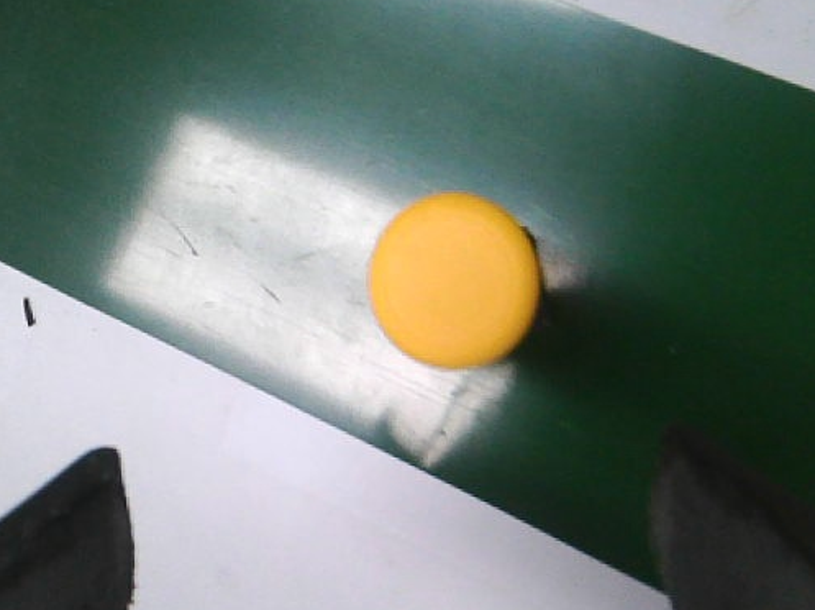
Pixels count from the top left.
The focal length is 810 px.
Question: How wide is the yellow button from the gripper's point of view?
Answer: approximately 1.2 inches

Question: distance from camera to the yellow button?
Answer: approximately 5.7 inches

